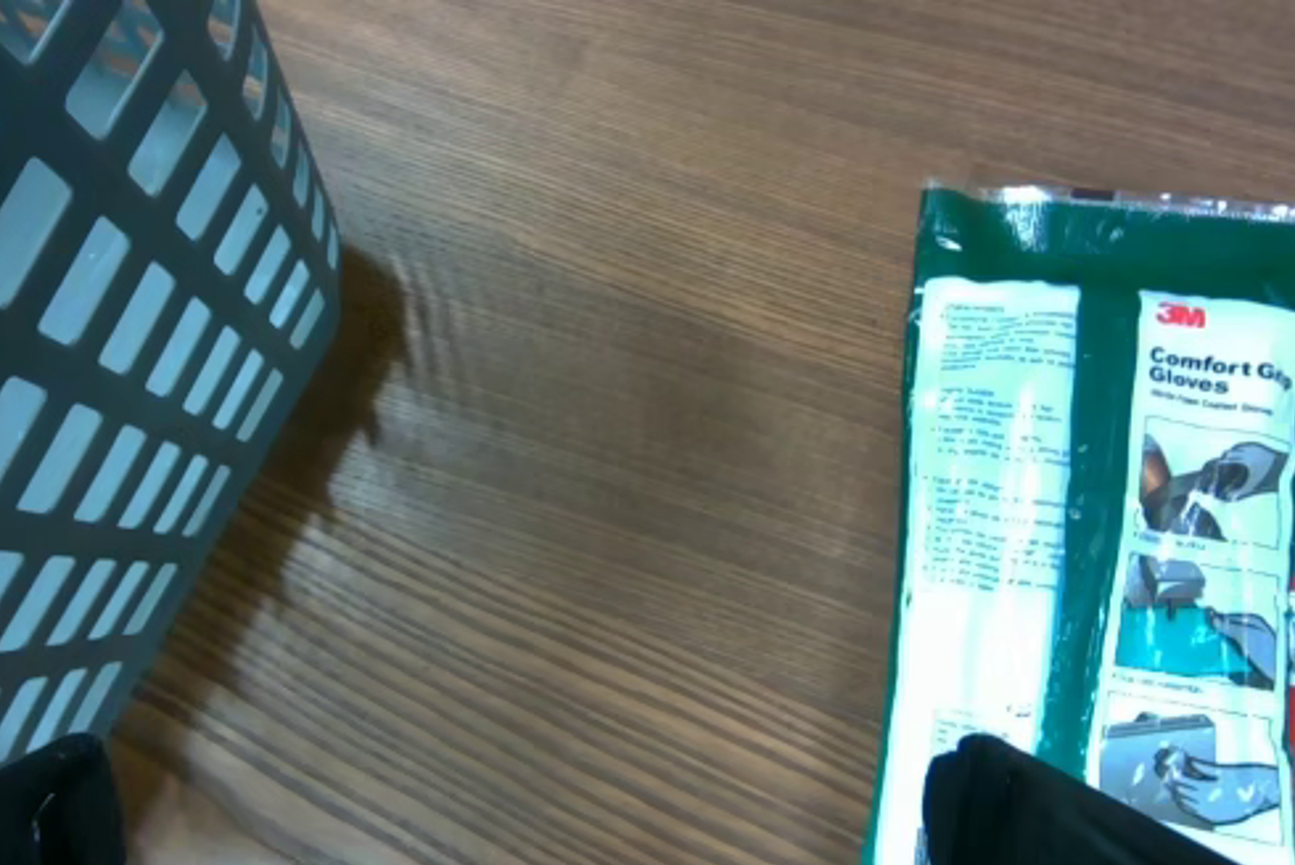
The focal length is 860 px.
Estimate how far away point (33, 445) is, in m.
0.181
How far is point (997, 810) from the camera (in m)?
0.086
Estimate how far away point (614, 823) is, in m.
0.303
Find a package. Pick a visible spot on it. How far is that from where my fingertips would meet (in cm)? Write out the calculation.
Where the fingertips would meet: pixel (527, 782), depth ≈ 9.5 cm
Package: pixel (1119, 331), depth ≈ 30.0 cm
Forward = object depth - fingertip depth = 30.0 - 9.5 = 20.5 cm
Right of the fingertips ≈ 20.7 cm
Down from the fingertips ≈ -8.6 cm
Total distance = √(forward² + right² + down²) = √(20.5² + 20.7² + (-8.6)²) = 30.4 cm
